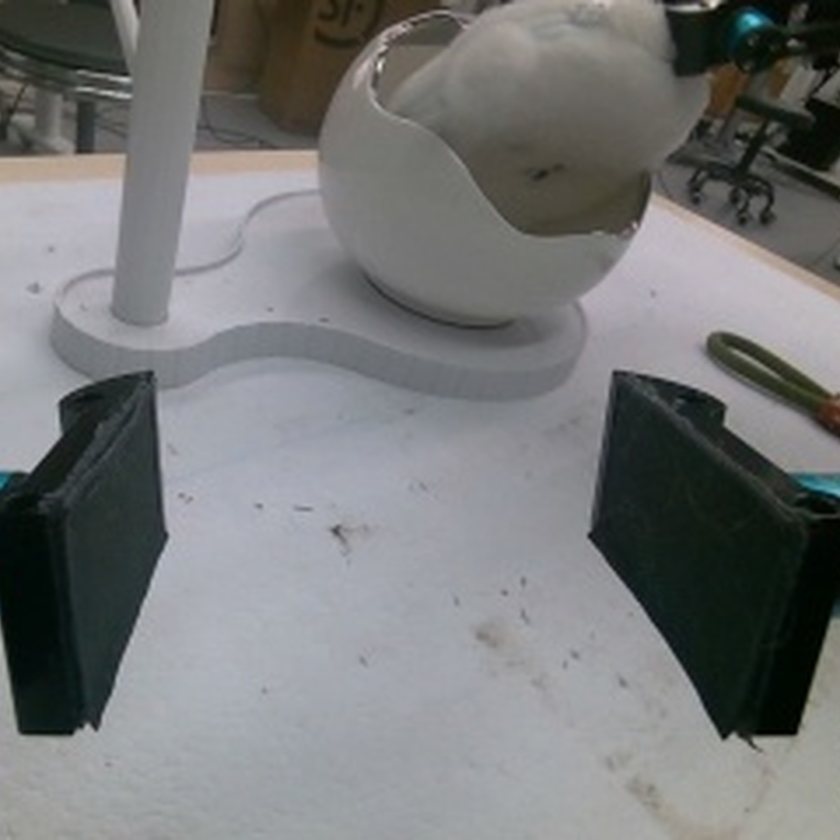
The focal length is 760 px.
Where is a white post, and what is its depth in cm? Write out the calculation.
Pixel: (152, 124)
Opposite edges: (126, 156), (188, 165)
Size in pixels = √((188 - 126)² + (165 - 156)²) = 63 px
Real size ≈ 1.9 cm
Depth = focal length · real size / size in pixels = 760 · 1.9 / 63 = 22.9 cm
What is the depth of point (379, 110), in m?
0.272
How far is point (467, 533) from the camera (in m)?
0.241
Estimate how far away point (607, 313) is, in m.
0.414
